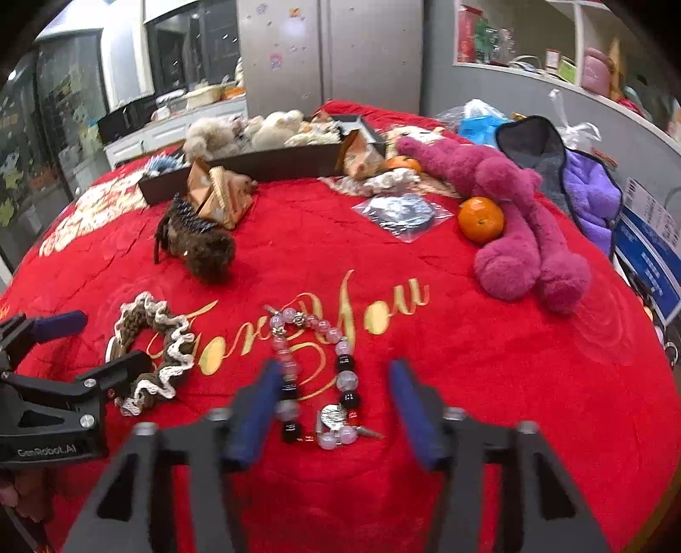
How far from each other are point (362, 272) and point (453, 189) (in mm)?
173

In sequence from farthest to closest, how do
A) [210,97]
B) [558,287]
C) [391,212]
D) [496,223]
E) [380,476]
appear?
[210,97]
[391,212]
[496,223]
[558,287]
[380,476]

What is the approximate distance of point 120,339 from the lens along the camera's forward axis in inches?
4.74

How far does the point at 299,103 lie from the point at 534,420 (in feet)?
4.596

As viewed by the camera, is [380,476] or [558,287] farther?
[558,287]

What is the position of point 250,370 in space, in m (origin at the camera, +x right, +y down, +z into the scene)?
(-0.041, 0.038, 0.120)

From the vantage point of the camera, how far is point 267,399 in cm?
8.9

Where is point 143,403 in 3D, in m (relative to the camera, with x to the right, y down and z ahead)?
(-0.094, 0.054, 0.094)

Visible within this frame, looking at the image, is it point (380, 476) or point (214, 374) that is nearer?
point (380, 476)

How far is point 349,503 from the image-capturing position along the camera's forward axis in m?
0.079

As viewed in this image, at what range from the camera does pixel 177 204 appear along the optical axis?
0.191 meters

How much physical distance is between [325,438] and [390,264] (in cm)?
11.3

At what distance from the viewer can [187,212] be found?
18.6cm

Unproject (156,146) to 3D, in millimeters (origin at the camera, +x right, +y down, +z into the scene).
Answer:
(-1286, -1062, 1334)

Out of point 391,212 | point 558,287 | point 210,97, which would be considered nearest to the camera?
point 558,287

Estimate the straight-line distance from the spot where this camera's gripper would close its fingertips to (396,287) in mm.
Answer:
58

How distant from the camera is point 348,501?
80mm

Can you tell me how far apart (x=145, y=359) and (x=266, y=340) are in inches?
2.86

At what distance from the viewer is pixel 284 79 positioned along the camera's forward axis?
92.4 centimetres

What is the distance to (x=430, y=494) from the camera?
0.079m

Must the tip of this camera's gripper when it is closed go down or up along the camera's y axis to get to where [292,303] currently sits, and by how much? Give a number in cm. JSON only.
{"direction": "up", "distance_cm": 3.1}

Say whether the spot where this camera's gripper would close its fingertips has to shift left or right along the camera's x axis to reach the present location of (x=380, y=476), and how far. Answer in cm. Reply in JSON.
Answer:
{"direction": "right", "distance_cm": 1.7}

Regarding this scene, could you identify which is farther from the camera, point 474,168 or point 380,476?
point 474,168

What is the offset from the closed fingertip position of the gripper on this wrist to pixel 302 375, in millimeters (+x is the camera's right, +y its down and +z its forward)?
(-17, 2, -10)

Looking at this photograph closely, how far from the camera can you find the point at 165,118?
125.8cm

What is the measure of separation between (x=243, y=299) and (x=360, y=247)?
8.6 centimetres

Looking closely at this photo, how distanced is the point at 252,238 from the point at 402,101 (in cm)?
132.3
